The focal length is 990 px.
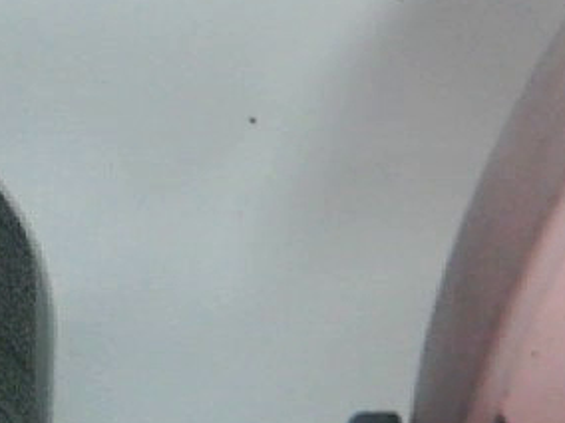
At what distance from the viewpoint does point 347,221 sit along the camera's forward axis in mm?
197

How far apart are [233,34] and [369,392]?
8.1 cm

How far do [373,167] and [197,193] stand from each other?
3.5cm

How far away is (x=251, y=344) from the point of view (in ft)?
0.653

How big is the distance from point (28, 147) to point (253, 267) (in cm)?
4.7

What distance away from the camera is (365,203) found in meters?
0.197

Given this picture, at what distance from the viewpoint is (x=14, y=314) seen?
2.825 feet

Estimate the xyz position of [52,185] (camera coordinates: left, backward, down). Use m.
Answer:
(0.039, -0.177, -0.004)

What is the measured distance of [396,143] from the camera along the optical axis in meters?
0.194

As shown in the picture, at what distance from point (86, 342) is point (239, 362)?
30 mm

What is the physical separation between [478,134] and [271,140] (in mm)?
43

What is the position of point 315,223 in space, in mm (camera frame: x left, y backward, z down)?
(-6, -195, 2)

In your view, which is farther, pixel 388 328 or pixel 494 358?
pixel 388 328

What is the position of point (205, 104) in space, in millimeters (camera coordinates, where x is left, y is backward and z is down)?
(13, -181, -19)

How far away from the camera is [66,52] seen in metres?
0.171

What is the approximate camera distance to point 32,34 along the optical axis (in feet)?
0.553

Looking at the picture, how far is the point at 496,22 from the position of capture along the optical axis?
19.1cm

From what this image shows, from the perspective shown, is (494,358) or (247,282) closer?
(494,358)

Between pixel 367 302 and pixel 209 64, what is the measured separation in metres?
0.059

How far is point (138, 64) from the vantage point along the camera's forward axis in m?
0.175
